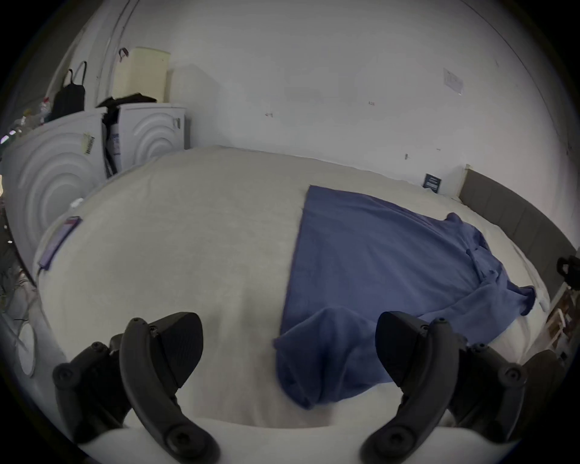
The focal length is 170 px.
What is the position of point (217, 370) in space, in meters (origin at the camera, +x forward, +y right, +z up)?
(0.099, -0.058, -0.109)

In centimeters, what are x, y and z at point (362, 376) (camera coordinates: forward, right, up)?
(9.4, 5.6, -11.1)

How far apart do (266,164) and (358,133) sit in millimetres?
738

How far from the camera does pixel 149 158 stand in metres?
0.699

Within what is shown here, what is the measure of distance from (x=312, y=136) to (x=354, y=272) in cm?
105.3

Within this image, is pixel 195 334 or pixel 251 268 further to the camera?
pixel 251 268

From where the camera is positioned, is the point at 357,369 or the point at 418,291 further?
the point at 418,291

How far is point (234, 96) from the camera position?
901mm

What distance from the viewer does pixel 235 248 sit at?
21.9 cm

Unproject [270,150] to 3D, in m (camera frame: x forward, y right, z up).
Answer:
(1.090, -0.139, 0.565)

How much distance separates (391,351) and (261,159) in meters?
0.784

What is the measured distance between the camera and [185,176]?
0.433 m

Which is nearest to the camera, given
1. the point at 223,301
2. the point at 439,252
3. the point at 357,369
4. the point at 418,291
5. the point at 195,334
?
the point at 195,334

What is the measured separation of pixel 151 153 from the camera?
70.3 cm

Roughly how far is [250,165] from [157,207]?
1.279ft

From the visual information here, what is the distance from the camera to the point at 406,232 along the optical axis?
0.314 m

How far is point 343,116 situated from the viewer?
0.910 m

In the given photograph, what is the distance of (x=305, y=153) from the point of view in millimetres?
1075

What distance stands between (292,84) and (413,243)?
114.1cm

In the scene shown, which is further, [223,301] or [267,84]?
[267,84]

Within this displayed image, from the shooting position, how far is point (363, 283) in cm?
19.6

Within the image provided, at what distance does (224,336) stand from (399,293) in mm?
206

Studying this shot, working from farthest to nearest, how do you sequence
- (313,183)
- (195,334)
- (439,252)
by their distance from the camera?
(313,183) > (439,252) > (195,334)
